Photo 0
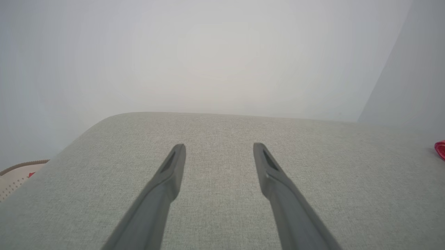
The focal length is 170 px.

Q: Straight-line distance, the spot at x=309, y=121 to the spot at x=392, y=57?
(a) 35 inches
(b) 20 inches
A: (b)
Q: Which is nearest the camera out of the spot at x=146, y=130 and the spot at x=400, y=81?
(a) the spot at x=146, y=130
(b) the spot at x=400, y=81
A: (a)
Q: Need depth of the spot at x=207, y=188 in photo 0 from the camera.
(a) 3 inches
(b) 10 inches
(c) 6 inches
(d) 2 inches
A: (b)
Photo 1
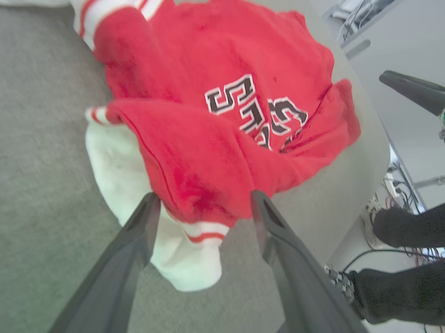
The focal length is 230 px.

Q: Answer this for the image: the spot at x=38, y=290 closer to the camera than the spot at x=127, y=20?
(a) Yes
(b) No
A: (a)
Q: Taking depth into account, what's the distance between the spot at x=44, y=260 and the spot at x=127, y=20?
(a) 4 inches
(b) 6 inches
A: (b)
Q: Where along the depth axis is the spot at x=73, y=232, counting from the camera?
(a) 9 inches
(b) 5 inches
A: (b)
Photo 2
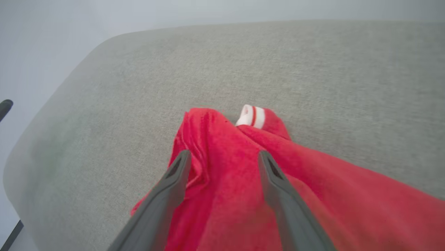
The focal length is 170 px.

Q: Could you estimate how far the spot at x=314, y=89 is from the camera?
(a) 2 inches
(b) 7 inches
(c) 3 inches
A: (b)
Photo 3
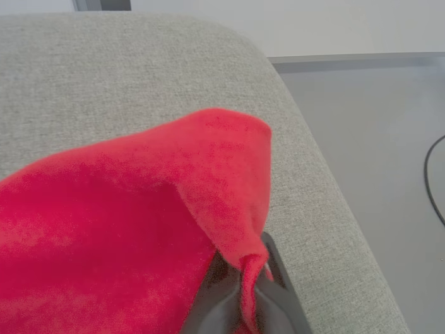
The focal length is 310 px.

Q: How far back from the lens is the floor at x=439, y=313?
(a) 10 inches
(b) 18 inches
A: (b)
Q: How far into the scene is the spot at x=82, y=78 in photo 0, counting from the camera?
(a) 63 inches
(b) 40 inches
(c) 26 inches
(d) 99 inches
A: (c)
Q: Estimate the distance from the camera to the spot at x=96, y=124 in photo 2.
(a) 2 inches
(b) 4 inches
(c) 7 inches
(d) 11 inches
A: (d)
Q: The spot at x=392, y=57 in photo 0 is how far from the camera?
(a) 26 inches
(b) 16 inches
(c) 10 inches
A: (a)
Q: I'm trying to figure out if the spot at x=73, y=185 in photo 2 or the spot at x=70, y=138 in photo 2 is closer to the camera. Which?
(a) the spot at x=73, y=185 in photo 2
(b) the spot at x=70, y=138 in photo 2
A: (a)
